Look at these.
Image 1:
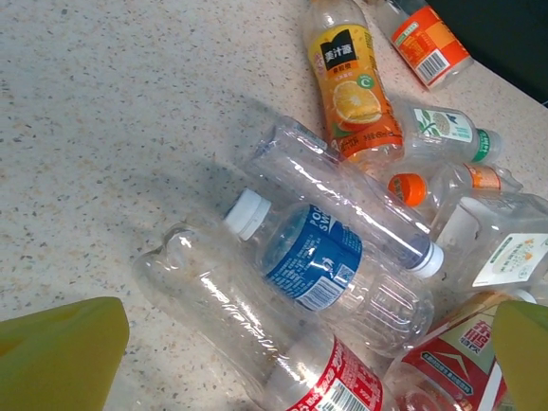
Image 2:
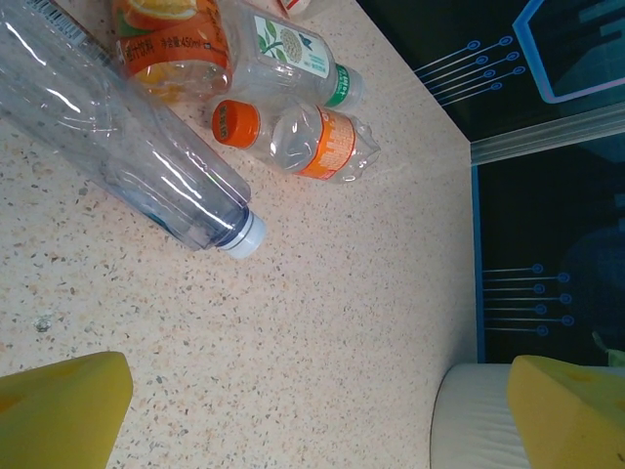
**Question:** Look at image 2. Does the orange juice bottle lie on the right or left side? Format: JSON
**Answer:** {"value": "left"}

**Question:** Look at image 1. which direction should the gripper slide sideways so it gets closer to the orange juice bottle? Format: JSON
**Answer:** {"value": "right"}

